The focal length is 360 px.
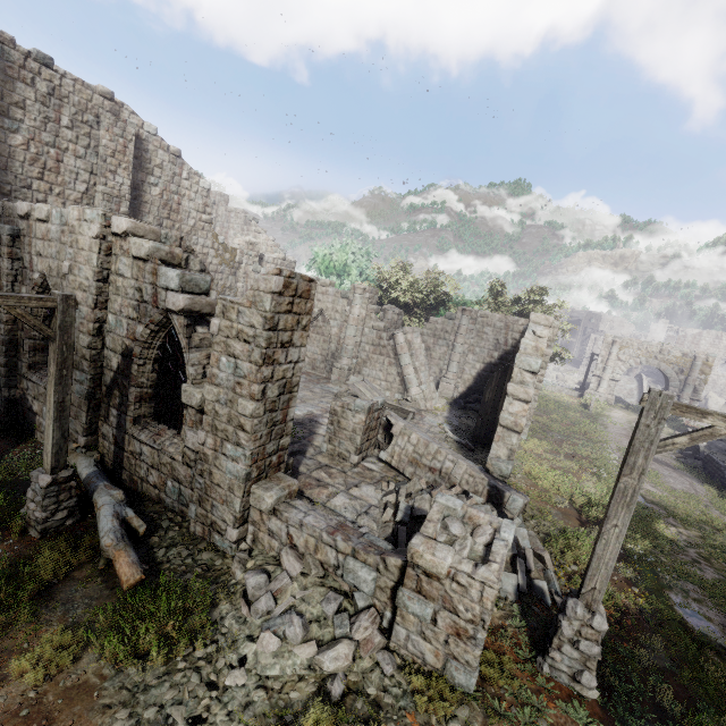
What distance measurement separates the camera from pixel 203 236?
22.4 meters

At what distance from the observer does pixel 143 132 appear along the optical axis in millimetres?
18016

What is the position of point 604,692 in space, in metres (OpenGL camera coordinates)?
(3.81, -5.21, -5.74)

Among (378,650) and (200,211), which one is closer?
(378,650)

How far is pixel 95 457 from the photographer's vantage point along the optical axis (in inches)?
369

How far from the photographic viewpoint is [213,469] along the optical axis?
24.1ft

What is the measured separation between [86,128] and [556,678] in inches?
942

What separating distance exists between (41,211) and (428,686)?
1413cm

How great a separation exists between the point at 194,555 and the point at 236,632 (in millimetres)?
2195

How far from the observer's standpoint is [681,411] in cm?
505

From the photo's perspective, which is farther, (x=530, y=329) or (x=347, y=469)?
(x=530, y=329)

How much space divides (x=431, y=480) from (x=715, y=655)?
6.43 metres

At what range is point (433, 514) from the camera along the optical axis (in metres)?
6.18

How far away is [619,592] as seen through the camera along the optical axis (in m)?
8.12

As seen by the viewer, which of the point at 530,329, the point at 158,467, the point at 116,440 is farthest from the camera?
the point at 530,329

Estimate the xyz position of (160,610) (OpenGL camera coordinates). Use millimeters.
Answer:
(-3040, -3721, -5449)

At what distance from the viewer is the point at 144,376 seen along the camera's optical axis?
29.4 feet

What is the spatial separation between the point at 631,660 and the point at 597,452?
1327cm

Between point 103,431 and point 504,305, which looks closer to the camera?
point 103,431

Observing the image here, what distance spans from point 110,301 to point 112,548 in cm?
578

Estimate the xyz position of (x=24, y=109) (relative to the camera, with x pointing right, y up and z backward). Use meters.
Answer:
(-13.21, 9.89, -14.16)

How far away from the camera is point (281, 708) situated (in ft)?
15.5

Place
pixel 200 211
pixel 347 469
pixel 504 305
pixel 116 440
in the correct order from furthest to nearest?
pixel 504 305 → pixel 200 211 → pixel 347 469 → pixel 116 440
